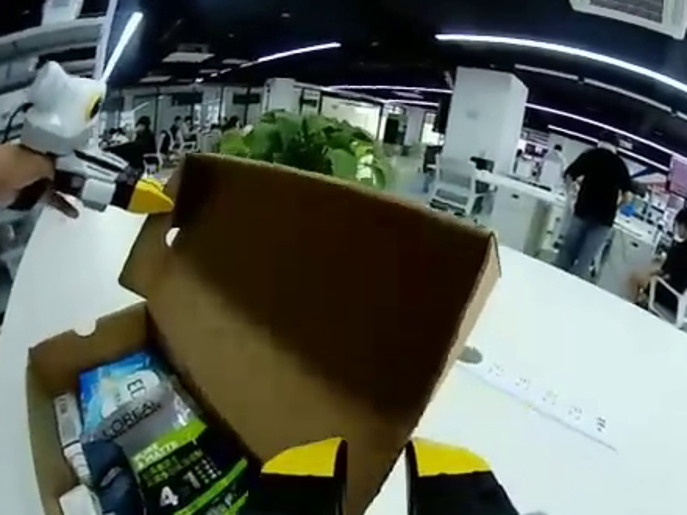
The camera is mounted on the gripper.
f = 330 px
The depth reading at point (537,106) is 5.1 metres.
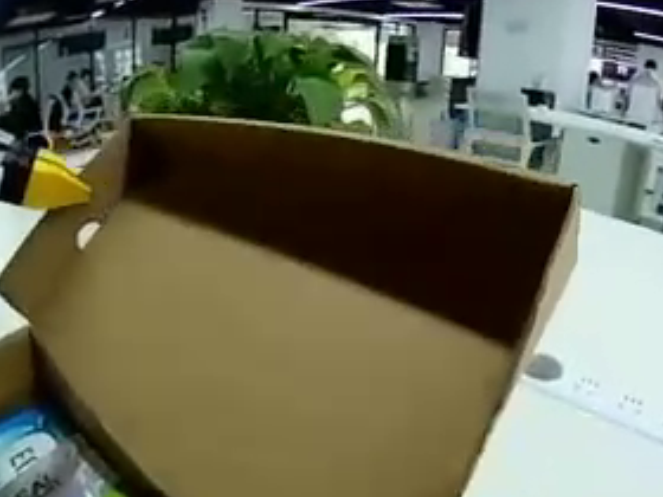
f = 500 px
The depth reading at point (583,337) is 0.4 metres.
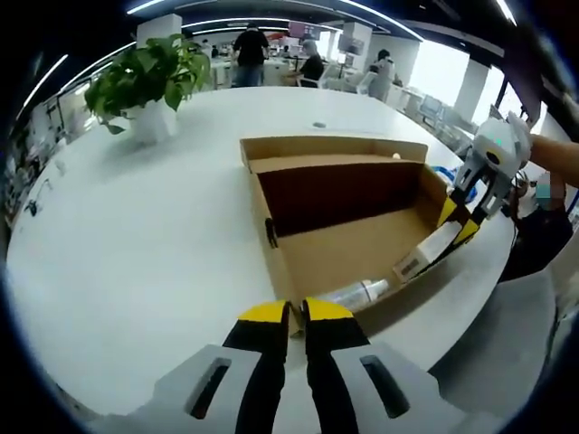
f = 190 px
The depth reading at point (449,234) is 0.2 metres.
